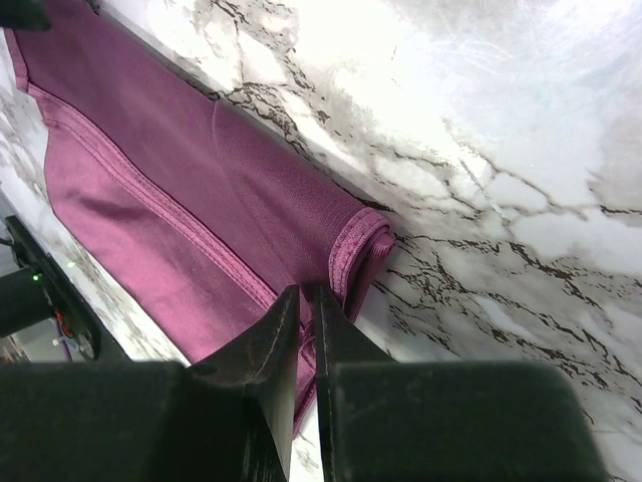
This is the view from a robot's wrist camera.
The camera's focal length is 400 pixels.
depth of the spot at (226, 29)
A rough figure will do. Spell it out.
Fourteen centimetres.
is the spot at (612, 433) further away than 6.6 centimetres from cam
Yes.
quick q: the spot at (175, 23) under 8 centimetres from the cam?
No.
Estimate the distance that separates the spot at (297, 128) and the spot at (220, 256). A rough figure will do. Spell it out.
Eight centimetres.
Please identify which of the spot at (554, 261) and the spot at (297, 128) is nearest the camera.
The spot at (554, 261).
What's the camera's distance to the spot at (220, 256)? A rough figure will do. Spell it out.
Nineteen centimetres.
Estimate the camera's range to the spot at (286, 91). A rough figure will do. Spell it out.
Thirteen centimetres.
